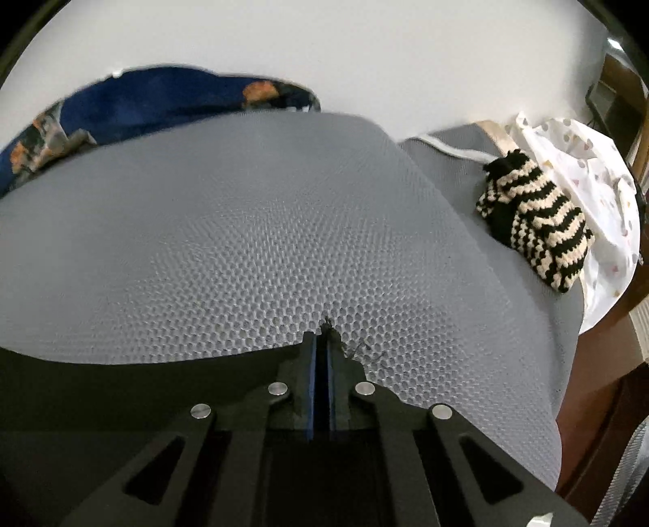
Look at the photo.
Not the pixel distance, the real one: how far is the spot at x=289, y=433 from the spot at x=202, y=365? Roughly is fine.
9 cm
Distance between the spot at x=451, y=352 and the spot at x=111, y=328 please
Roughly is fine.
26 cm
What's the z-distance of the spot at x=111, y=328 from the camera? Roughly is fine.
13 cm
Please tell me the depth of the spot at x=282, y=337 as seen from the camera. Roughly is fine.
16 cm
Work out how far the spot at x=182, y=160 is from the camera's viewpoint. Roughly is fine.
25 cm
